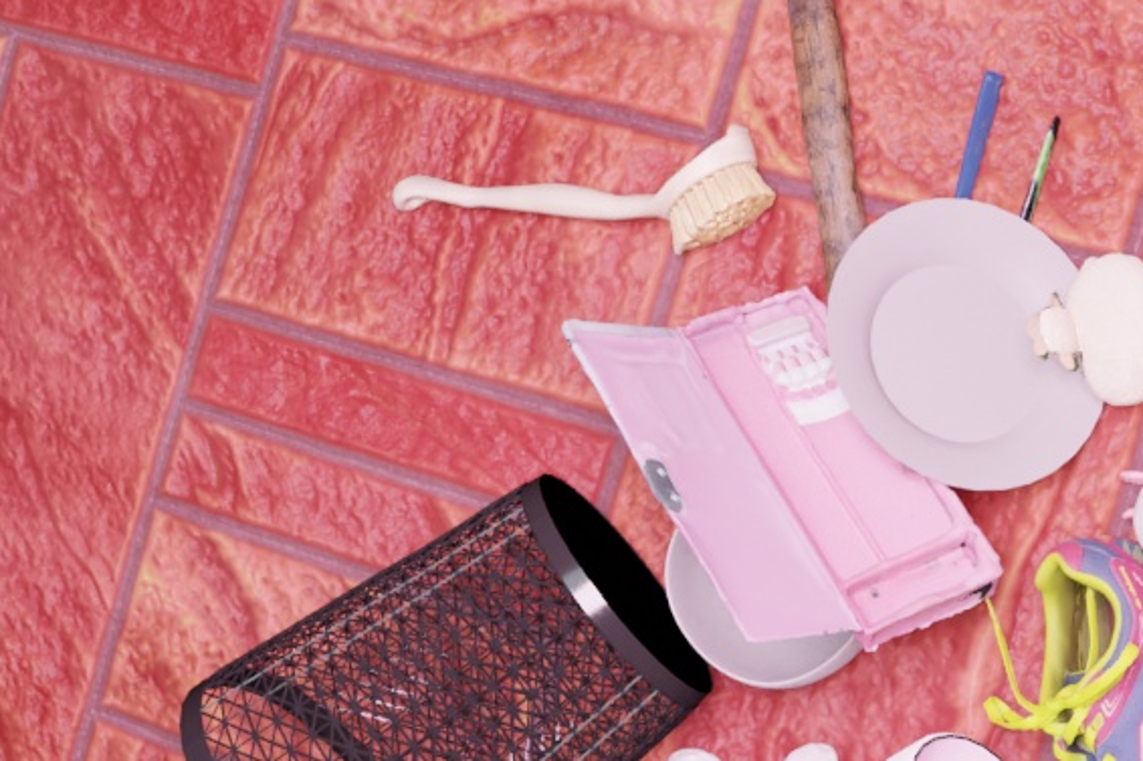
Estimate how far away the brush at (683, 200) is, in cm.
117.4
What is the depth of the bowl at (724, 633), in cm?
110.1
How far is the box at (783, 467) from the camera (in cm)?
102.7
